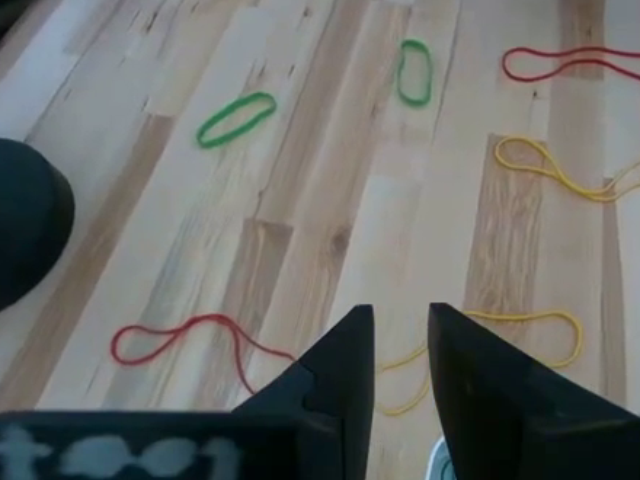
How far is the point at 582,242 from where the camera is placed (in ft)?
1.054

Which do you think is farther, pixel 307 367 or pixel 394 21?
pixel 394 21

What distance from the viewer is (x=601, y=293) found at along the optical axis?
0.303 metres

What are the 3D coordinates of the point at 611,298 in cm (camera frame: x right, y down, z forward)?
(19.7, 4.0, 30.1)

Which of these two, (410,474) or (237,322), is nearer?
(410,474)

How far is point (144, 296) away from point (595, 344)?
12.30 inches

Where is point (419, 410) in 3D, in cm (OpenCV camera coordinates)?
(6.2, 10.7, 28.9)

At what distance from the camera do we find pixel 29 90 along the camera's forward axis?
467 millimetres

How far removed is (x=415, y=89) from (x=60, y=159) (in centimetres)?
31.1

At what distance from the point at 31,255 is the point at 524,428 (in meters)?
0.377

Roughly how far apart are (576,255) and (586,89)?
159mm

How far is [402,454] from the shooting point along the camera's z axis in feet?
0.916

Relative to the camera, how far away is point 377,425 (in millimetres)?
289

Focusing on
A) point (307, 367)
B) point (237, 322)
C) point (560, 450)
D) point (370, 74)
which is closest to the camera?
point (560, 450)

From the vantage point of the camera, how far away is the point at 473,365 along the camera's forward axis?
0.073 meters

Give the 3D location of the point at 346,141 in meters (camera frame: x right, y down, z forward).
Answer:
(0.023, -0.081, 0.389)

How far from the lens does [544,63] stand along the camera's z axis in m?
0.400

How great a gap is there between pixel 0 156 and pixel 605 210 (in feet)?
1.544

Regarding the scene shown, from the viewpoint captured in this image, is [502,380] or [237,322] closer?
[502,380]

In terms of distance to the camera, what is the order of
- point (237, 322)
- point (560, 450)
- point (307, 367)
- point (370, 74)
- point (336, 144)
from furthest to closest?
point (370, 74)
point (336, 144)
point (237, 322)
point (307, 367)
point (560, 450)

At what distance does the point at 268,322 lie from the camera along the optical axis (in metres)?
0.330

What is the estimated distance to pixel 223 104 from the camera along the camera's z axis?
1.400 ft
